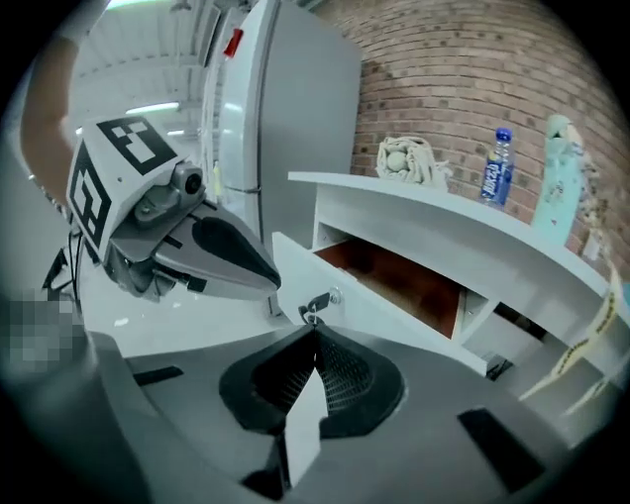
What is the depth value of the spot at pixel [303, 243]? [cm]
About 70.7 cm.
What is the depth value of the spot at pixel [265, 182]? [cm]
About 46.9 cm.
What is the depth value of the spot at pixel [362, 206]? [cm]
About 21.0 cm.
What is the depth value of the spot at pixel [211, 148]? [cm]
About 67.1 cm.
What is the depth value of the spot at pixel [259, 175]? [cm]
About 44.4 cm.
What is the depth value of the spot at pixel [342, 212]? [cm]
About 24.2 cm.
